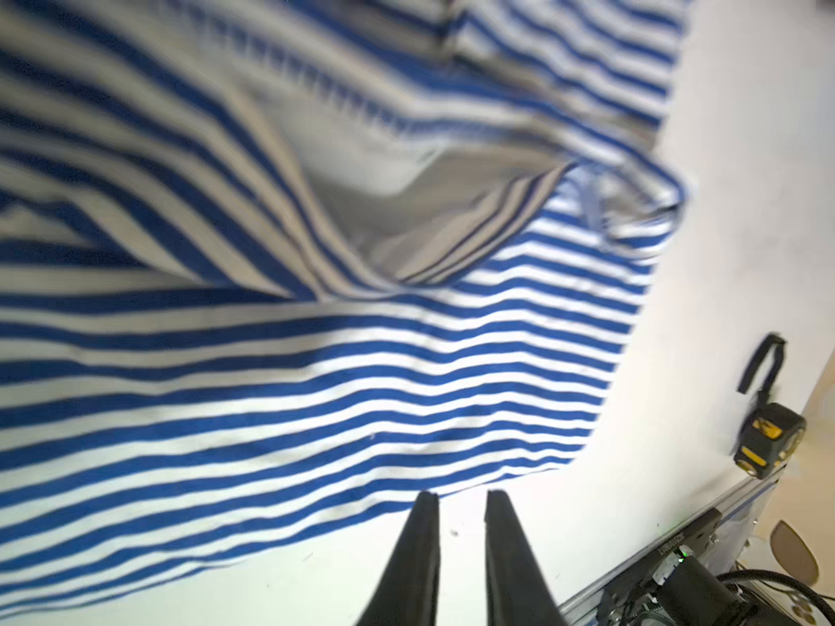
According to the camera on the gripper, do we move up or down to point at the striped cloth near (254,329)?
Up
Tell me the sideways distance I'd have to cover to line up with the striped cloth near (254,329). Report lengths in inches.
2.6 inches left
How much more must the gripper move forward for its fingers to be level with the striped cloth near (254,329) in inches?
1.5 inches
